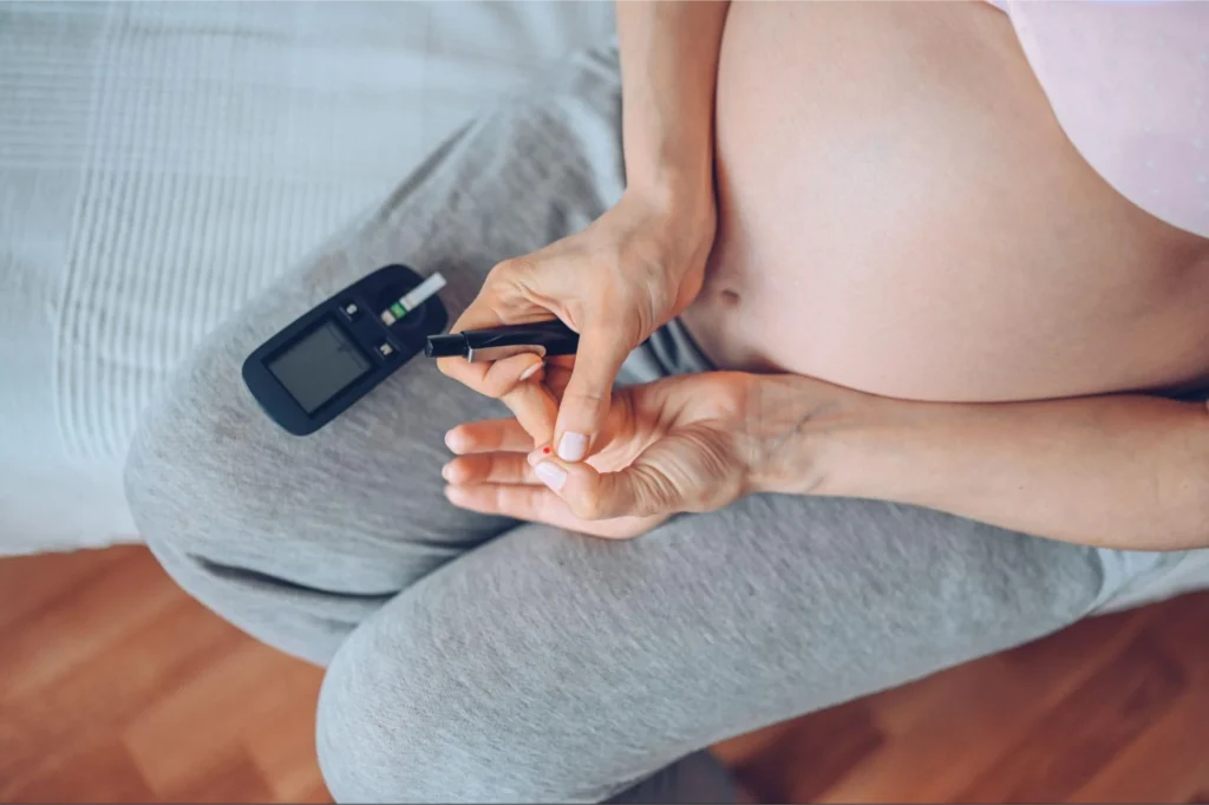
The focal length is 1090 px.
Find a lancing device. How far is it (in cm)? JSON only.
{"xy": [505, 342], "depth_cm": 54.0}
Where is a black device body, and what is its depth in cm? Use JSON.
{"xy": [340, 352], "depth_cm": 59.2}
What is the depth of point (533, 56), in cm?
76.2
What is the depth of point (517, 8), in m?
0.77
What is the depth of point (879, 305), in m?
0.55
